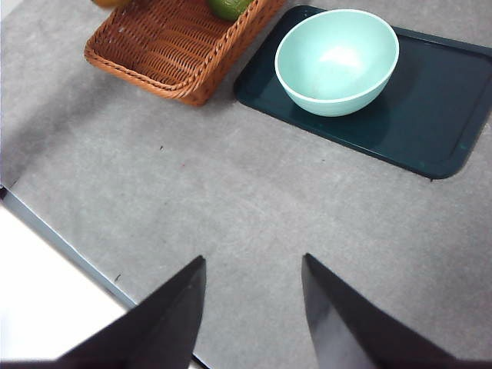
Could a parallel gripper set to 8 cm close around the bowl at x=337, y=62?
nope

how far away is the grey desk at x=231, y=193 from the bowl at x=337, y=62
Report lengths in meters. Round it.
0.19 m

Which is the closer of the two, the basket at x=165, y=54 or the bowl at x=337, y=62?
the bowl

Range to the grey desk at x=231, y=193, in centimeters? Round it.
38 cm

